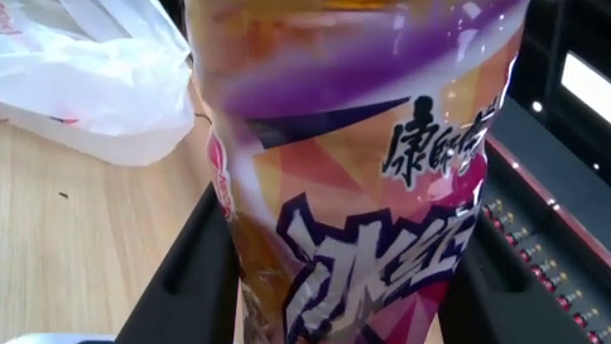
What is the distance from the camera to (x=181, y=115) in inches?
13.27

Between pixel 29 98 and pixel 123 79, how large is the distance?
0.057m

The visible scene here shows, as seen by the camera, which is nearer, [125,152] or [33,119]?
[33,119]

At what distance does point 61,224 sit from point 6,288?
61mm

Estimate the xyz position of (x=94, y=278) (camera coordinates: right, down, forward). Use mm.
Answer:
(-124, 62, 235)

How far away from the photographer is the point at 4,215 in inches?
8.21

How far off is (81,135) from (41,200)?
6.2 centimetres

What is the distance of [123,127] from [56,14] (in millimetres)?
210

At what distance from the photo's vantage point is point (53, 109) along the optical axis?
0.805 feet

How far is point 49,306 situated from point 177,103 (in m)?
0.181

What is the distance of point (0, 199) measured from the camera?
21.3 centimetres

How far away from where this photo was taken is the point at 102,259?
25.2 cm

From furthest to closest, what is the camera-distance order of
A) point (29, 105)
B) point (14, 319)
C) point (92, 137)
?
point (92, 137) → point (29, 105) → point (14, 319)

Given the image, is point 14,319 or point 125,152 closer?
point 14,319

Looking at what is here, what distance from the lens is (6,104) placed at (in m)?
0.236

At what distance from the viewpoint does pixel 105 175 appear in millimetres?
313

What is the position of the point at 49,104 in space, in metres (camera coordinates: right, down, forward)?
(-0.152, -0.040, 0.242)

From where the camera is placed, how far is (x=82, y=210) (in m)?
0.265

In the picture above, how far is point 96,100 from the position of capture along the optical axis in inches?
10.32

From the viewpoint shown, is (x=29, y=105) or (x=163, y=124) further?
(x=163, y=124)

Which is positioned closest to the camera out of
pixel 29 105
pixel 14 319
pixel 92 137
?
pixel 14 319

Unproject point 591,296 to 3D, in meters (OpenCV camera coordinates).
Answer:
(1.283, 0.559, 1.816)

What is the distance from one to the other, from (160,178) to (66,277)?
18.1 cm
